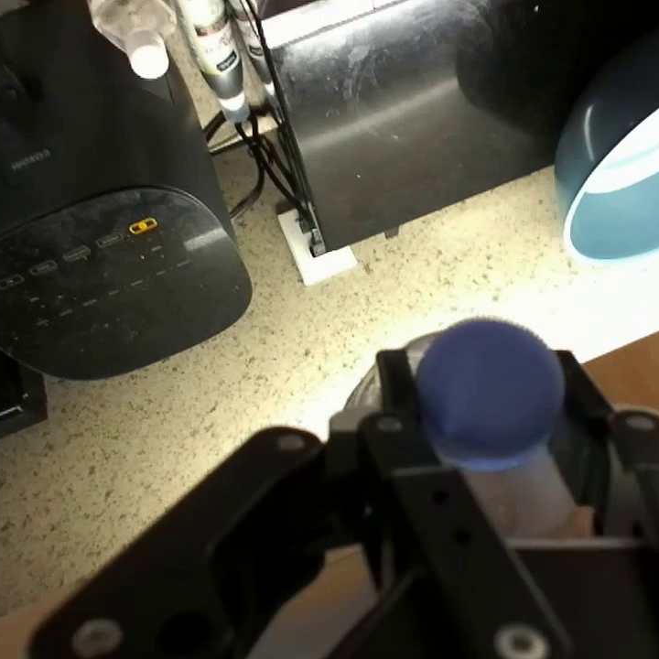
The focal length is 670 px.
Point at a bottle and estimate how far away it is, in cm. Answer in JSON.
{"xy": [210, 39], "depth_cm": 75.1}
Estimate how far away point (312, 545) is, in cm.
12.0
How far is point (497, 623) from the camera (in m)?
0.07
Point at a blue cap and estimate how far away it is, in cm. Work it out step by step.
Location: (490, 381)
Edge pixels: (490, 320), (490, 469)
Apparent span = 469 − 320 = 149 px
Real span ≈ 3.2 cm
Depth = focal length × real span ÷ apparent span = 670 × 3.2 ÷ 149 = 14.4 cm
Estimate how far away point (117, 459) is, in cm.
76.9
